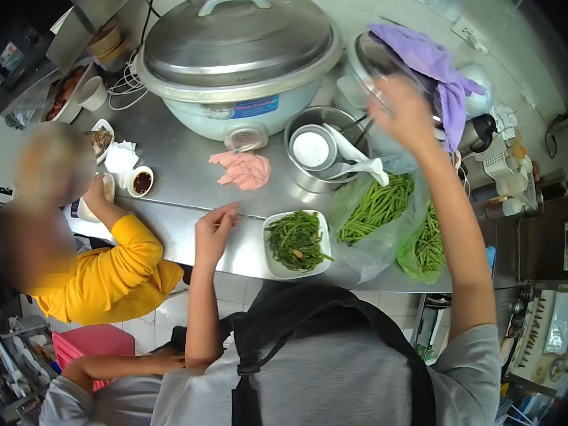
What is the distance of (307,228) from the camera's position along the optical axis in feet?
1.647

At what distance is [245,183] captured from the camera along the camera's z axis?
1.761 ft

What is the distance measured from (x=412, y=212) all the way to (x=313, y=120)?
1.141 ft

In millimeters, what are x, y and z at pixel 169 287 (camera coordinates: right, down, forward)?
(-440, 284, 721)

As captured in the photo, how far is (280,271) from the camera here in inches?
19.71

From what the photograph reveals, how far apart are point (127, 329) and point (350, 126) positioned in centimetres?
178.1

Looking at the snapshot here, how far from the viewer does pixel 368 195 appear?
46.8 cm

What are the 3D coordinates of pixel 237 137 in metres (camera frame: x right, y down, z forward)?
(-0.099, -0.165, 0.447)

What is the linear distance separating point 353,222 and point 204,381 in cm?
42.7

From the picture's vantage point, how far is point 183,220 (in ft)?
1.724

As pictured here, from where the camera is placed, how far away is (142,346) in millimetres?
1132

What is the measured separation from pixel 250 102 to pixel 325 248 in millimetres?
353

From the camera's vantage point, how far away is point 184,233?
1.705ft

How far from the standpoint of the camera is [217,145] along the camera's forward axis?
0.562m

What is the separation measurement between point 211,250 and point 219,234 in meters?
0.032

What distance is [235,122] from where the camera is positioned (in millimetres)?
418

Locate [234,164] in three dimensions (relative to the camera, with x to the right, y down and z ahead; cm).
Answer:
(-12.4, -12.2, 53.2)
